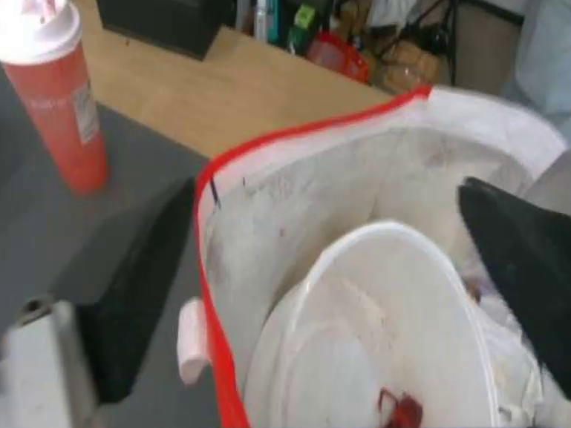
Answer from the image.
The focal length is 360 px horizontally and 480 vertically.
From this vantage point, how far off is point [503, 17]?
About 92.3 inches.
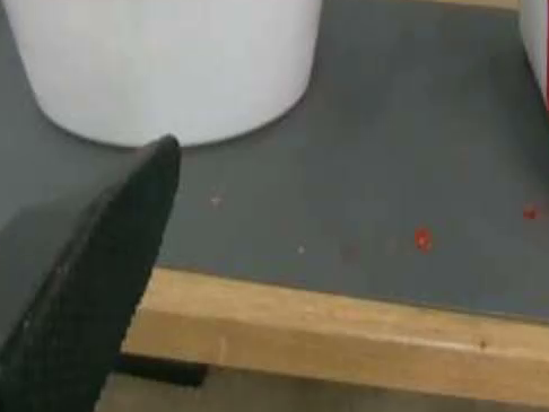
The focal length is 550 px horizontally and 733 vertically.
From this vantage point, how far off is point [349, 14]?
About 21.1 inches.
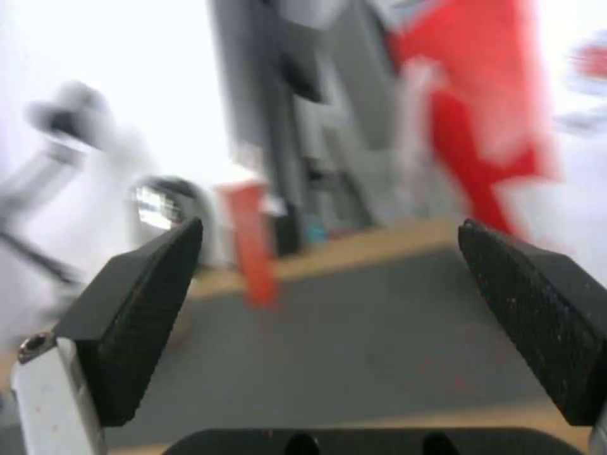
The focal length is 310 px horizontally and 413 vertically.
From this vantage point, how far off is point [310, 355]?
About 15.6 inches.
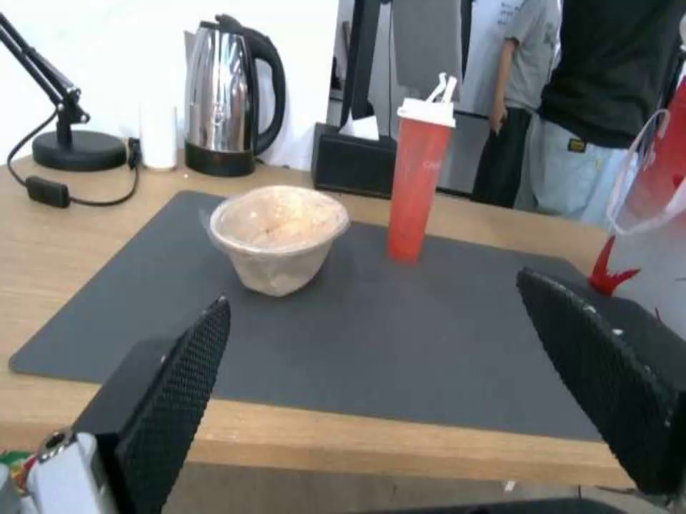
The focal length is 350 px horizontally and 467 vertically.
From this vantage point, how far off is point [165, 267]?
About 17.3 inches.
